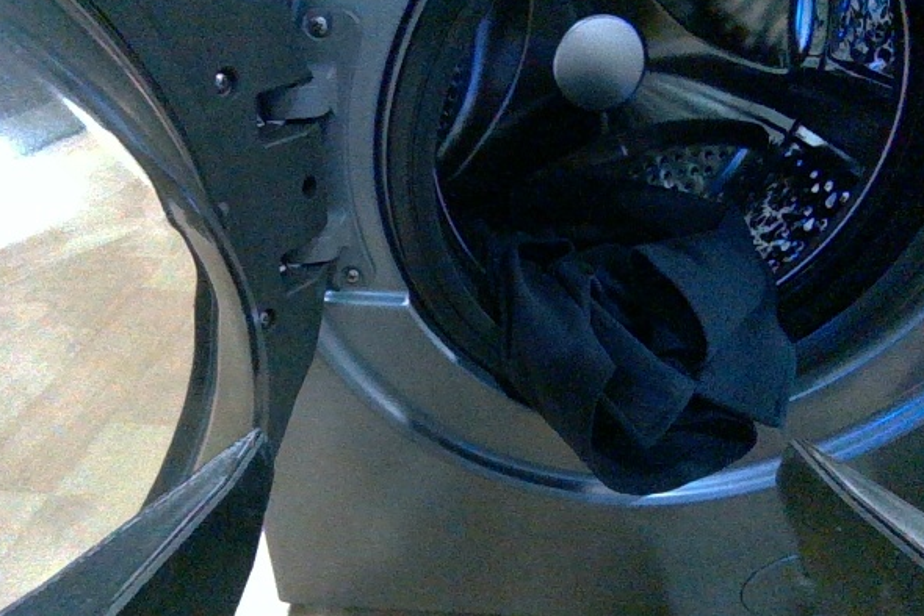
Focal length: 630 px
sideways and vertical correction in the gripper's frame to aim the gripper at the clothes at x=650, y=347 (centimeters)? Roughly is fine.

It's 12 cm right and 14 cm down.

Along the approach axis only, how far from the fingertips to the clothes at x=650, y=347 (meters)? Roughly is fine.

Estimated 0.28 m.

